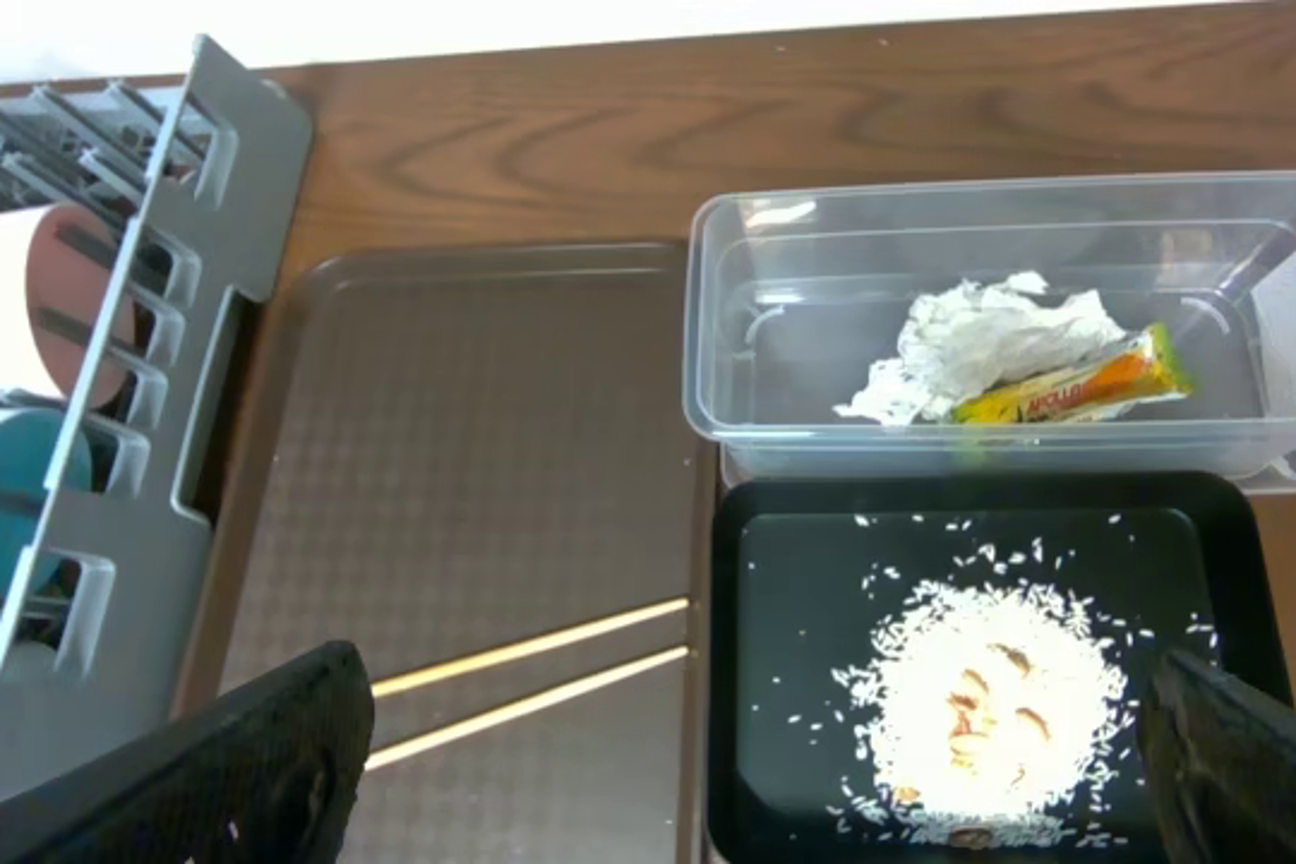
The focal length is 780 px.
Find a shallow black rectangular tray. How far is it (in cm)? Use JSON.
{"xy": [776, 577], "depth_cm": 43.0}
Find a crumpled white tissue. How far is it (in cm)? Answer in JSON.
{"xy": [992, 337], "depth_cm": 43.8}
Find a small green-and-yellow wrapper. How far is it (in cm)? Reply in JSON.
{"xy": [1076, 382], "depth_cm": 42.4}
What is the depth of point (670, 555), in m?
0.440
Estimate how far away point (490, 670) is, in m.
0.429
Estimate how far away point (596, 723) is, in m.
0.413
